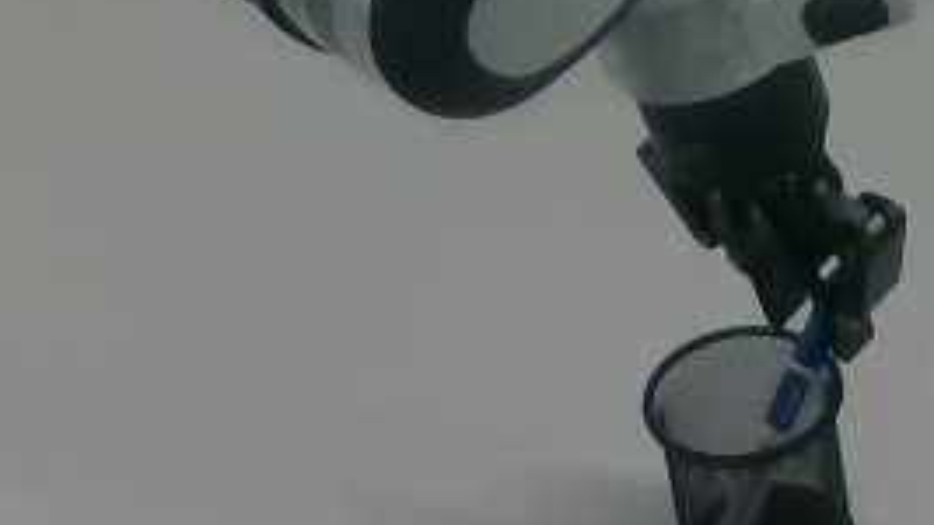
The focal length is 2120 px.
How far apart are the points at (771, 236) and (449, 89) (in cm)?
21.2
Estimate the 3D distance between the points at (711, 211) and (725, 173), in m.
0.071
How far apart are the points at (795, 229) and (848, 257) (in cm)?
3.0
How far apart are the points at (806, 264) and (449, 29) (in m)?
0.246
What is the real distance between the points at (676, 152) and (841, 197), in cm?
7.1
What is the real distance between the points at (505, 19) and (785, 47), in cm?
13.6
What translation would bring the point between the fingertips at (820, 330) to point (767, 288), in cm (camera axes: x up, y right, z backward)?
1.9, -2.4, 0.3
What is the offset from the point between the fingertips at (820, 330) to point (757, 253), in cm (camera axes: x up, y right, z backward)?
3.6, -2.9, 1.4
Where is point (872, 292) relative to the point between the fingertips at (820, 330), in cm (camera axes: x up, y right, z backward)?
2.4, 1.9, 6.5
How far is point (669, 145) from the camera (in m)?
0.845
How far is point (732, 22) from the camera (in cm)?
79.0
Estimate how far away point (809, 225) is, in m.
0.872
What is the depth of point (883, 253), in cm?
87.2
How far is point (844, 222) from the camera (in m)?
0.860
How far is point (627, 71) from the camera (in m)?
0.811
